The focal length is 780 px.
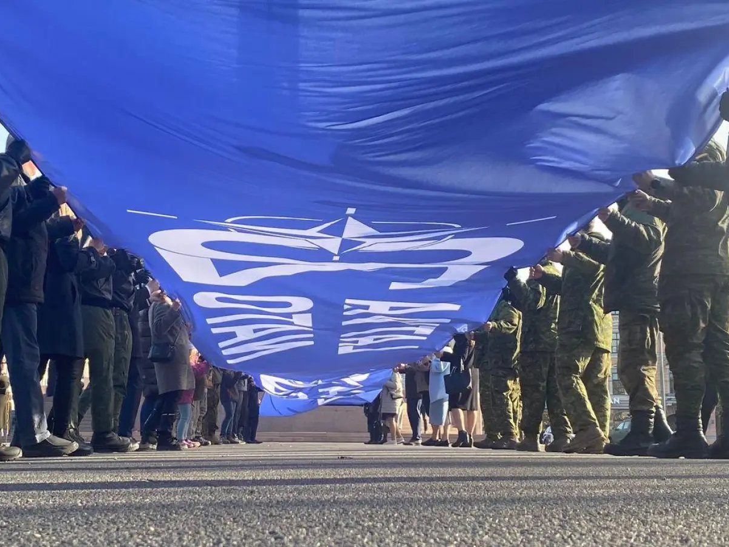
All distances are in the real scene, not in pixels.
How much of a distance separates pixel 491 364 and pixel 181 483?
6.72 meters

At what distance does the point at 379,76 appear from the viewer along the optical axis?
3.85 meters

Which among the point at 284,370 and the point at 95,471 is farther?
the point at 284,370

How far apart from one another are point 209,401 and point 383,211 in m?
7.53

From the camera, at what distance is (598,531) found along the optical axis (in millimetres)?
1567

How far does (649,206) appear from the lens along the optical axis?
5114 mm

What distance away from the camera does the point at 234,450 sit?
26.5ft

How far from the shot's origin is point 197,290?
738cm

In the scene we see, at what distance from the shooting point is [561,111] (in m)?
4.30

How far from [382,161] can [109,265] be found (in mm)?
2551

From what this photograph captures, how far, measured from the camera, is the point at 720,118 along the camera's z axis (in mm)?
4521

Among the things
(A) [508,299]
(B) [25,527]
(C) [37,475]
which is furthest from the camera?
(A) [508,299]

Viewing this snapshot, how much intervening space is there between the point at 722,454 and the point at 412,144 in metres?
2.50

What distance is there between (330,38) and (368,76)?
0.30 metres

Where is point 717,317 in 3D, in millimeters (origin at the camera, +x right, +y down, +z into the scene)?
(2098, 263, 4753)

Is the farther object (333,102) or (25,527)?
(333,102)

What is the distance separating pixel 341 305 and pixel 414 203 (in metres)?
2.69

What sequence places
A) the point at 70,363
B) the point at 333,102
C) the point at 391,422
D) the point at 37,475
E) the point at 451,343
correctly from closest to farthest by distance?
the point at 37,475
the point at 333,102
the point at 70,363
the point at 451,343
the point at 391,422

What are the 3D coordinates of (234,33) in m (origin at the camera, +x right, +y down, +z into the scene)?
(-0.61, -1.12, 3.60)

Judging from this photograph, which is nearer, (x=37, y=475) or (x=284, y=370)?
(x=37, y=475)

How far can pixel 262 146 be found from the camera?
14.3 feet

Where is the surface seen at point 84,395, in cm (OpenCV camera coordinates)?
(-258, 113, 701)

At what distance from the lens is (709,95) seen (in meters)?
4.33
